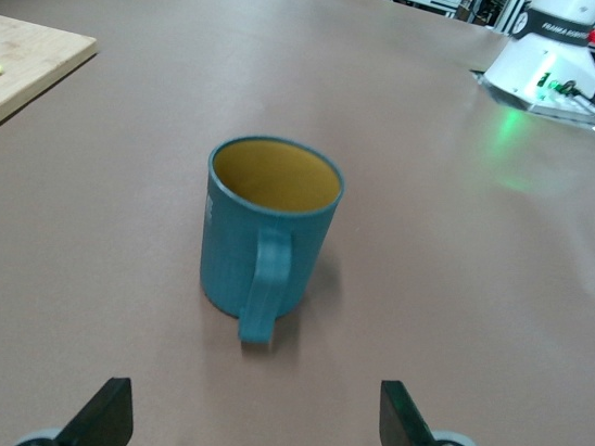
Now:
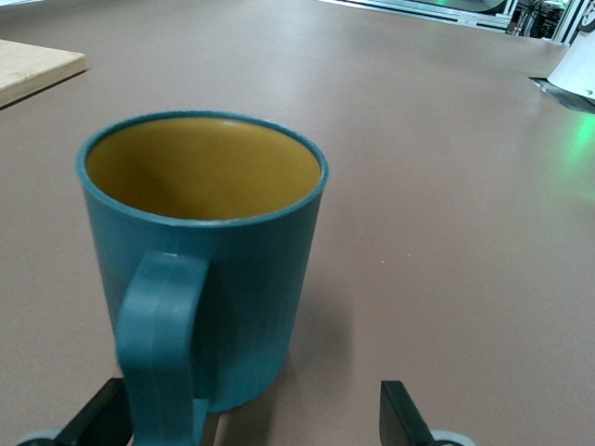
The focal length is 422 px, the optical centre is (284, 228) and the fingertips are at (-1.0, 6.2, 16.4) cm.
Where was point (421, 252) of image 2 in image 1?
[384, 224]
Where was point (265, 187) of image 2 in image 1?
[305, 189]
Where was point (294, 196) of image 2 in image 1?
[326, 199]
